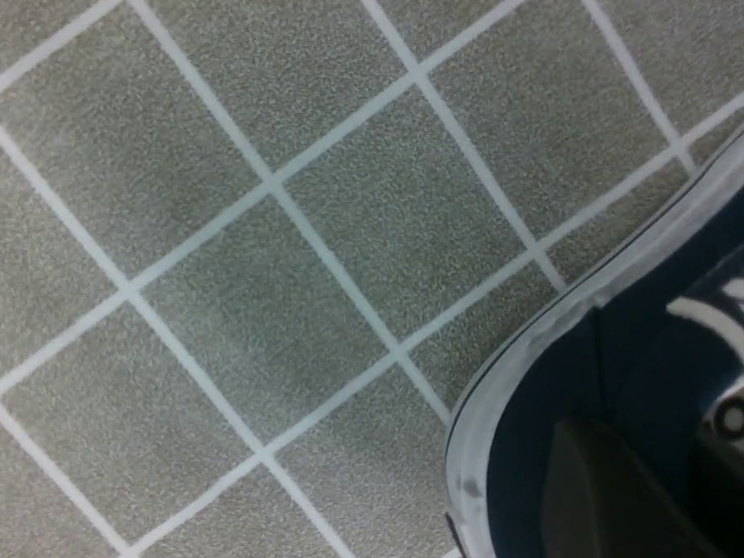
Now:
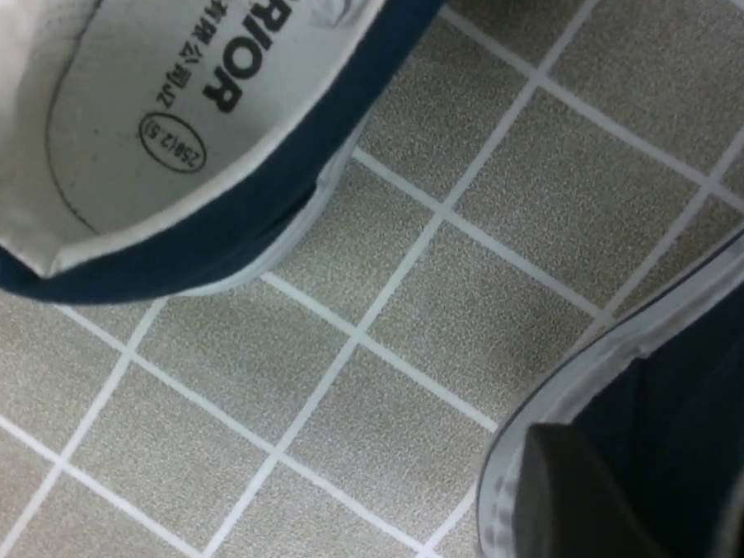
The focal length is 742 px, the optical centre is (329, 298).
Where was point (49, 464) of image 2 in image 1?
out of view
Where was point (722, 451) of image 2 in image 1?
on the gripper
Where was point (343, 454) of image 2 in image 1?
out of view
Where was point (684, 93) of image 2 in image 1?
out of view
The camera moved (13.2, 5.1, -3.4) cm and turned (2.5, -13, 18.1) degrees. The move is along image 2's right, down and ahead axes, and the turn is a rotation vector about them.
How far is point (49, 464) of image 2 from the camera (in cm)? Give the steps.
In image 1: out of view, so can't triangulate
Depth ~ 20.9 cm
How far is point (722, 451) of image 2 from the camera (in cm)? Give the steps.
In image 1: it moves with the camera, so can't triangulate
Depth ~ 9.4 cm
